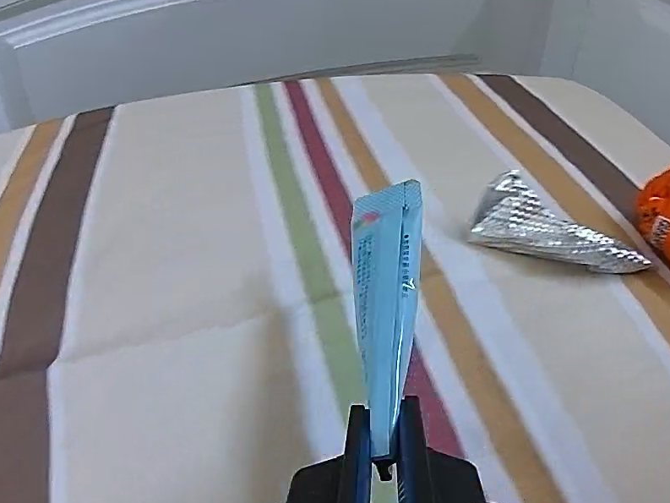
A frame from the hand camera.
Operator: Between the light blue packet at pixel (386, 221) and the silver foil wrapper, which has the larger pixel column number, counting from the image's left edge: the silver foil wrapper or the light blue packet at pixel (386, 221)?
Robot: the silver foil wrapper
Operator: In the camera's image, would moving the silver foil wrapper straight to the right head it toward the light blue packet at pixel (386, 221)?
Robot: no
